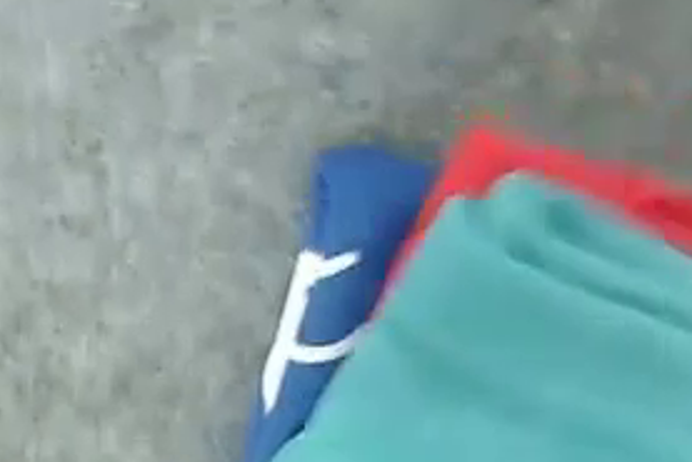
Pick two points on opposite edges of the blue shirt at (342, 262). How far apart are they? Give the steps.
Real size ≈ 5.3 cm
Edge pixels: (281, 448), (383, 142)
Size in the image = sqrt((383 - 281)^2 + (448 - 142)^2) = 323 px
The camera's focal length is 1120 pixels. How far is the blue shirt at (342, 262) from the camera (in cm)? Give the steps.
Depth = focal length * real size / size in the image = 1120 * 5.3 / 323 = 18.4 cm
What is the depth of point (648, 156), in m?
0.192
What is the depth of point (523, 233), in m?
0.150
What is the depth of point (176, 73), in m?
0.181
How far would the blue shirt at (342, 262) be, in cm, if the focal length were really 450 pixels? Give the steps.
Depth = focal length * real size / size in the image = 450 * 5.3 / 323 = 7.4 cm
